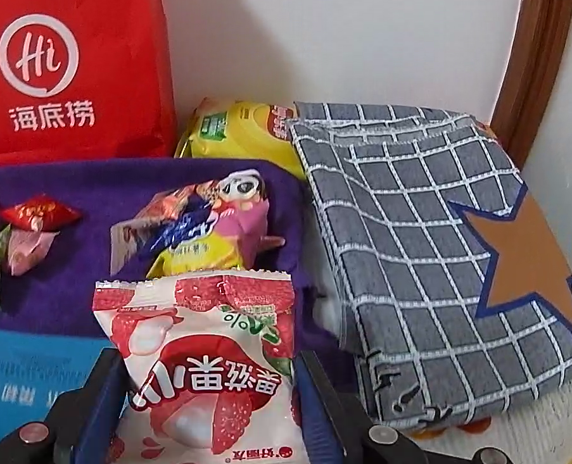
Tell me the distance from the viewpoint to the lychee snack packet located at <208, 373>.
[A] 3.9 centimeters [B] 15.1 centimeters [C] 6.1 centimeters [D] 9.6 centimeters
D
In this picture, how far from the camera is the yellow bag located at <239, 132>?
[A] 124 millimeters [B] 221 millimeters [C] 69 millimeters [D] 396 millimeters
D
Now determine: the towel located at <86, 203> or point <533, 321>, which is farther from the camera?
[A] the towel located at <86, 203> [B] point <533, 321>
A
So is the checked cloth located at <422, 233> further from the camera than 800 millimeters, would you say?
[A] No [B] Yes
A
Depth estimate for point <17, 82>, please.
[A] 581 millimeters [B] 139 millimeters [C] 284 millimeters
C
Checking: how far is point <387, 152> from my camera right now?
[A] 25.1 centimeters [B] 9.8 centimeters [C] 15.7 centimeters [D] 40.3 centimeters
D
